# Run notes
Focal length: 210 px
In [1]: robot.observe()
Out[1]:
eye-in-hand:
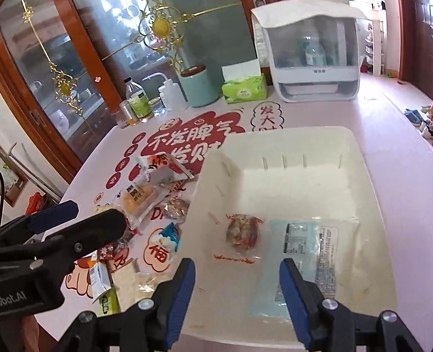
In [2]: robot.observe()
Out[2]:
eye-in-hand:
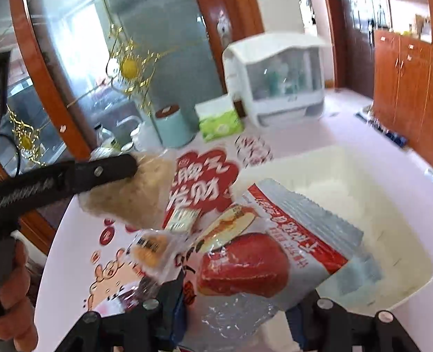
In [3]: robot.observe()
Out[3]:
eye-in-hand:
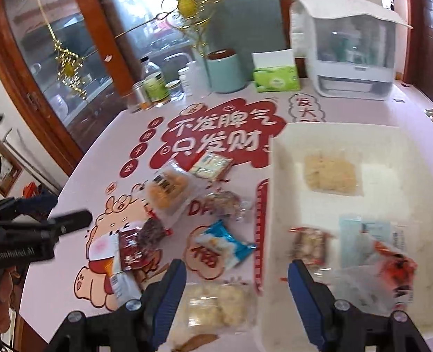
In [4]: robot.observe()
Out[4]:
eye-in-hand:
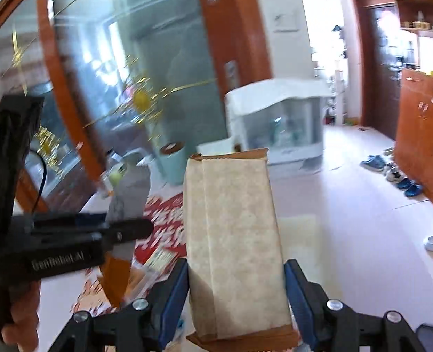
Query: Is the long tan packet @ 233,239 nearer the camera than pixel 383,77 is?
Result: Yes
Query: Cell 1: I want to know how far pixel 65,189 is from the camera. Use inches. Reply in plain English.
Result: Looks like 56.7 in.
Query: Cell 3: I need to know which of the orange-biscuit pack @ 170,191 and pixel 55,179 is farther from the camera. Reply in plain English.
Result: Pixel 55,179 is further away.
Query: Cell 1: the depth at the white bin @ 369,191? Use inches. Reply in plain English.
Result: About 8.6 in from the camera.
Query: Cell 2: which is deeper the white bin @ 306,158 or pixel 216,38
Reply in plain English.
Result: Pixel 216,38 lies farther out.
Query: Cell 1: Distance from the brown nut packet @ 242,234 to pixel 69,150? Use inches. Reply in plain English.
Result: Close to 55.5 in.
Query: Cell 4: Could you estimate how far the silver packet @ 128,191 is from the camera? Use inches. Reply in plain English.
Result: It's 6.6 in away.
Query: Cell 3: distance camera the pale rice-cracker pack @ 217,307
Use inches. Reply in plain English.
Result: Maybe 8.3 in.
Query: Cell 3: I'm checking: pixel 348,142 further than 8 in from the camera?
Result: Yes
